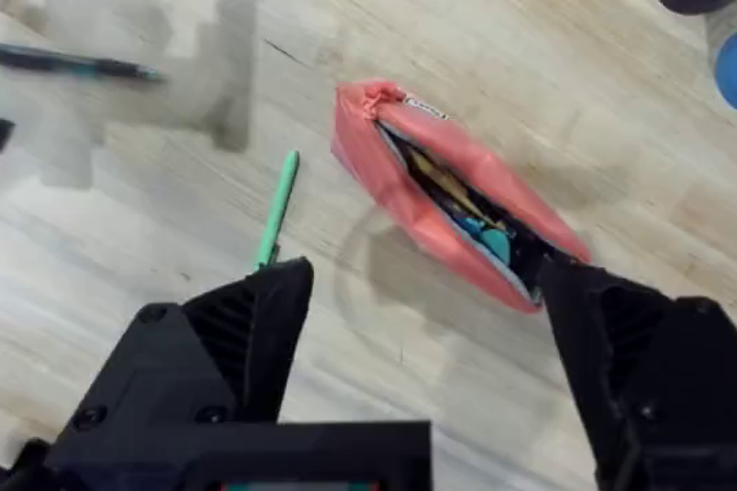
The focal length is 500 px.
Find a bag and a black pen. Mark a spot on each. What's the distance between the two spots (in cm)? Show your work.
Bag: pixel (446, 188), depth ≈ 40.4 cm
Black pen: pixel (18, 56), depth ≈ 41.1 cm
Gap across the image ≈ 36.9 cm
Depth gap = 41.1 − 40.4 = 0.7 cm
Straight-line distance = √(gap across the image² + depth gap²) = √(36.9² + 0.7²) = 36.9 cm
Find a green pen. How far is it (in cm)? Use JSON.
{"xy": [270, 236], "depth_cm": 42.9}
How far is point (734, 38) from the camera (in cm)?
41.6
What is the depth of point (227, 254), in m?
0.437
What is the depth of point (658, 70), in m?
0.430
